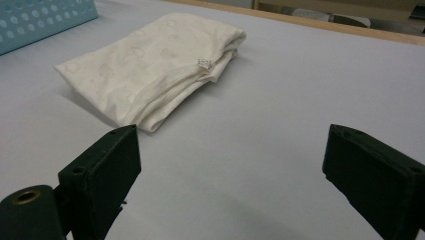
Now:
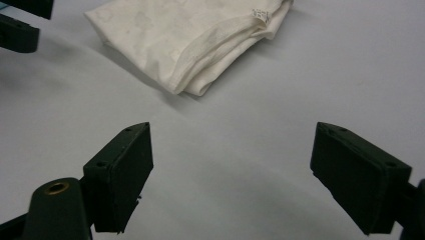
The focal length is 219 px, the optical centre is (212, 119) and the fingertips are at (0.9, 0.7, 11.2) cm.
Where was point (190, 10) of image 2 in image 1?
[147, 61]
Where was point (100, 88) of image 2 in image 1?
[65, 130]
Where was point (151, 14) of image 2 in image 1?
[114, 65]
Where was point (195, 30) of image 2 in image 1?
[150, 77]
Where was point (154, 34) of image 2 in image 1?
[115, 82]
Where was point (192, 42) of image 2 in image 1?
[145, 87]
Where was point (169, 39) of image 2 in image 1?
[128, 85]
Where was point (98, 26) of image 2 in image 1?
[66, 77]
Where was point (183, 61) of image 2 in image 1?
[136, 103]
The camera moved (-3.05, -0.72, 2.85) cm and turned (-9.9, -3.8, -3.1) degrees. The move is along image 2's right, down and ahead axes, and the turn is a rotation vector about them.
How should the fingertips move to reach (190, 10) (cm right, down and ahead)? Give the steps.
Same point in image 1: (147, 61)
Lens distortion: small
Corrected for the turn = (147, 61) rotated by (9.9, 3.8, 3.1) degrees = (163, 16)
Parallax in x = 163 - 190 = -27 px
Pixels from centre = 163 - 212 = -49 px
Depth = (focal length * move right - pixels from centre * move ahead) / parallax = (219 * (-3.05) - (-49) * 2.85) / (-27) = (-667.95 - (-139.65)) / (-27) = -528.3 / (-27) = 19.6 cm
Right of the camera ~ -1.9 cm
Down from the camera ~ -9.9 cm
Offset = (right, down, depth) - fingertips = (-1.9, -9.9, 19.6) - (0.9, 0.7, 11.2) = (-2.8, -10.6, 8.4) cm
Would the fingertips close on that exact spot? no
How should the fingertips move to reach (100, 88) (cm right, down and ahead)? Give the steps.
Same point in image 1: (65, 130)
Lens distortion: small, but the shift is too small to rely on once the turn is undone
Estimated depth ~ 18.1 cm
Right of the camera = (x - centre x) * depth / focal length = (100 - 212) * 18.1 / 219 = -9.3 cm
Down from the camera = (y - centre y) * depth / focal length = (88 - 119) * 18.1 / 219 = -2.6 cm
Offset = (right, down, depth) - fingertips = (-9.3, -2.6, 18.1) - (0.9, 0.7, 11.2) = (-10.2, -3.3, 6.9) cm
Would the fingertips close on that exact spot? no
